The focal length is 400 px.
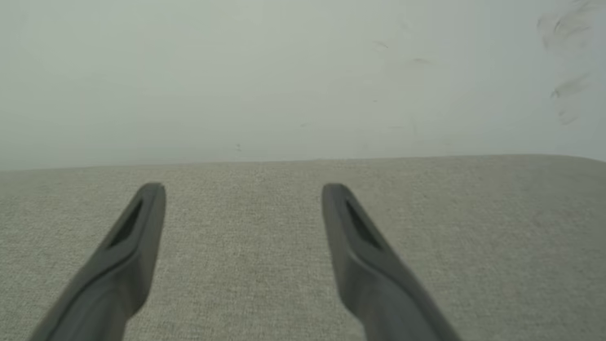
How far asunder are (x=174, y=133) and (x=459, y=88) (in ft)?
1.417

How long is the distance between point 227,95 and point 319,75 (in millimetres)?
140

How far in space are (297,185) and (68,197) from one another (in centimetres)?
25.3

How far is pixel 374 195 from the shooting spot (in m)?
0.401

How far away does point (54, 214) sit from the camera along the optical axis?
1.233 feet

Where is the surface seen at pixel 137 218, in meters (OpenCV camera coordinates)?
(-0.039, 0.011, 0.090)

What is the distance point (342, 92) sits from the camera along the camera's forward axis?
60.2cm

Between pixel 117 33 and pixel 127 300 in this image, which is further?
pixel 117 33

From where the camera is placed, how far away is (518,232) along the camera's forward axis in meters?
0.356

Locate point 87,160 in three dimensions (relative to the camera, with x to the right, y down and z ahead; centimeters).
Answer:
(-37.8, -1.9, 65.1)

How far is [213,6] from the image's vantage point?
1.767 ft

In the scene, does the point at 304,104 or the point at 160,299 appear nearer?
the point at 160,299

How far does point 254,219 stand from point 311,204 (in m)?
0.057

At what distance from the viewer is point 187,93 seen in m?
0.596

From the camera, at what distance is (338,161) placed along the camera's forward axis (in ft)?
1.569

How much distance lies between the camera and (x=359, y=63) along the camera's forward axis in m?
0.582

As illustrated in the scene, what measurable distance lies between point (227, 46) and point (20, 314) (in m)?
0.427

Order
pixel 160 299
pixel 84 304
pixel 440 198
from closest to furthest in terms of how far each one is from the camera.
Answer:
pixel 84 304 < pixel 160 299 < pixel 440 198

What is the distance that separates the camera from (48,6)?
0.529 m

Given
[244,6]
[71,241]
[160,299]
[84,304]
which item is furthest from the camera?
[244,6]

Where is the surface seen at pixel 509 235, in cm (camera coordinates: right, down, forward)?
(16.7, 5.3, 35.2)

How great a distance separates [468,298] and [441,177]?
168mm
